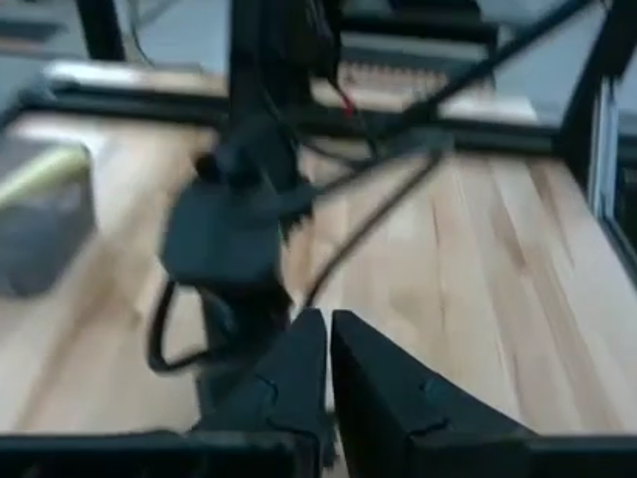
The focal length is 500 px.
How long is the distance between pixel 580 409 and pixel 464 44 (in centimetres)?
73.9

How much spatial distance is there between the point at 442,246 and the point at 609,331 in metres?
0.160

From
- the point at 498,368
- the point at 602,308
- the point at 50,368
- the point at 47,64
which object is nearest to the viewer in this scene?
the point at 50,368

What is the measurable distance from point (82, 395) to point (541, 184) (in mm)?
544

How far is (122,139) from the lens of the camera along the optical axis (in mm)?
624

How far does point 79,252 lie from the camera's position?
0.461 m

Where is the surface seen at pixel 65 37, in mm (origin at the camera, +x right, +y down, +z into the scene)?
(-1668, -1325, 3173)

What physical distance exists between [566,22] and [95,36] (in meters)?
1.798

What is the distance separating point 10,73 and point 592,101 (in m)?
3.094

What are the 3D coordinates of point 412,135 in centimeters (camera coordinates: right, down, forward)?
(11.9, -13.4, 66.0)

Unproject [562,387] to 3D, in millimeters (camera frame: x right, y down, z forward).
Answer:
(185, 113, 394)

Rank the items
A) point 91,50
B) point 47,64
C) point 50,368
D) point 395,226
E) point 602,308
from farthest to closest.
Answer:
point 47,64, point 91,50, point 395,226, point 602,308, point 50,368

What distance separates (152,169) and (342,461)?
1.304ft

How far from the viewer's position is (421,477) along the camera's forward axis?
2.23 inches

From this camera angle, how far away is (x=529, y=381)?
1.300 ft

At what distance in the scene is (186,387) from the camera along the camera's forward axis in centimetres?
36.3

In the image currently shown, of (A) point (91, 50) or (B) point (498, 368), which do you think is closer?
(B) point (498, 368)

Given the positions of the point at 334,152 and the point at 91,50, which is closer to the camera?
the point at 334,152

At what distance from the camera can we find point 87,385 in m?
0.356

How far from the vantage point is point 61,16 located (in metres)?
3.479

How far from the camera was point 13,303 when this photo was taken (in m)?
0.406

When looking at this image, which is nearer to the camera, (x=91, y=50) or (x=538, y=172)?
(x=538, y=172)

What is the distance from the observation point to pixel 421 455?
5.6 centimetres
